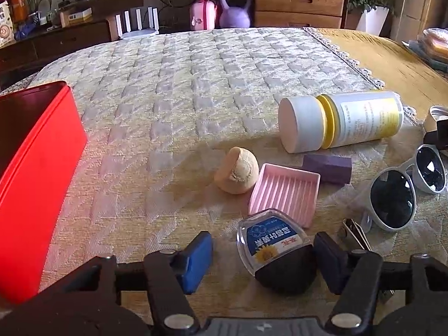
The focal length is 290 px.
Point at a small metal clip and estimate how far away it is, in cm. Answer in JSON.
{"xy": [354, 231], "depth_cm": 16.7}
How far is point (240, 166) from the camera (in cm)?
18.4
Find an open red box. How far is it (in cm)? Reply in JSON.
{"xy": [38, 174], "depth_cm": 14.9}
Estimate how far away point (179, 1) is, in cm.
155.7
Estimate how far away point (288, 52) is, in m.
0.41
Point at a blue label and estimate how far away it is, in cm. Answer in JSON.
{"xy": [272, 247], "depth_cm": 15.0}
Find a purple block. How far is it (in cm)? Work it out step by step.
Location: (328, 168)
Opposite edges: (301, 165), (351, 172)
Span in the image = √((351 - 301)² + (172 - 165)²) = 50 px
Real span ≈ 3.8 cm
Distance from the camera = focal length · real span / span in the image = 290 · 3.8 / 50 = 22.0 cm
